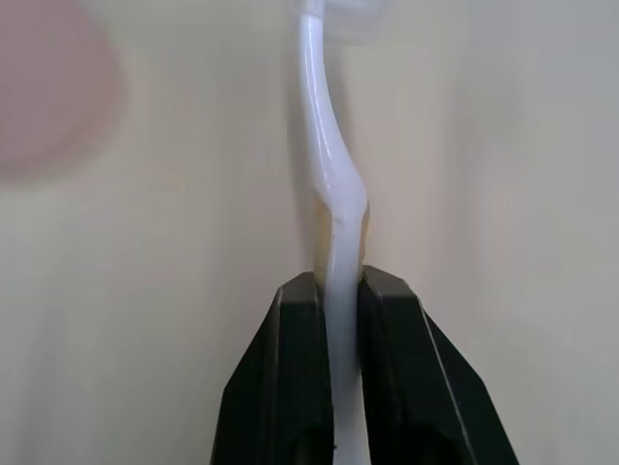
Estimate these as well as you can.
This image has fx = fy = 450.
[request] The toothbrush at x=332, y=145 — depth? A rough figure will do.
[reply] 4 inches
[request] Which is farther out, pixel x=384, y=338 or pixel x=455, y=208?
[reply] pixel x=455, y=208
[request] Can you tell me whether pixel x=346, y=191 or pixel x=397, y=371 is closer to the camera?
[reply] pixel x=397, y=371
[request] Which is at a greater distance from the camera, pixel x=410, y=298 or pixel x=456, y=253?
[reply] pixel x=456, y=253
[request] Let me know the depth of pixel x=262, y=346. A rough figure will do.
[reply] 3 inches
